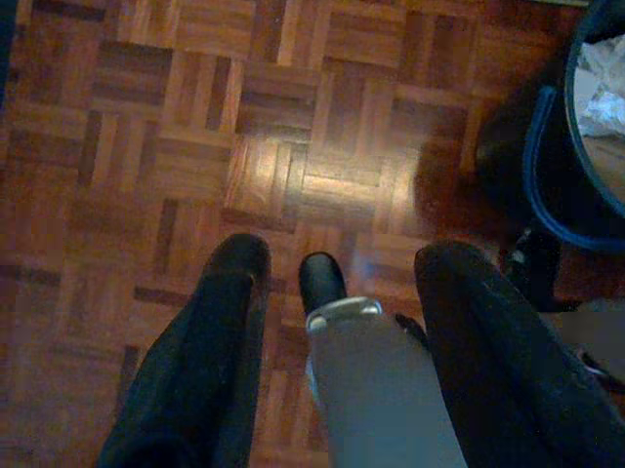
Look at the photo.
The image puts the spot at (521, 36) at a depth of 62.6 cm.
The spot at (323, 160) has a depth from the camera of 63.3 cm.
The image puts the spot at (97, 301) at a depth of 63.3 cm.
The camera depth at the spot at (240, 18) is 62.7 cm.
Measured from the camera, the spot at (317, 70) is 62.9 cm away.
